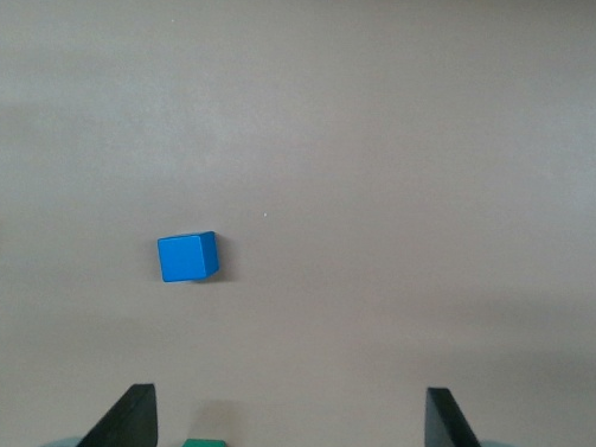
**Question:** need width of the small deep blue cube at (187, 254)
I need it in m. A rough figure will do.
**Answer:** About 0.06 meters.

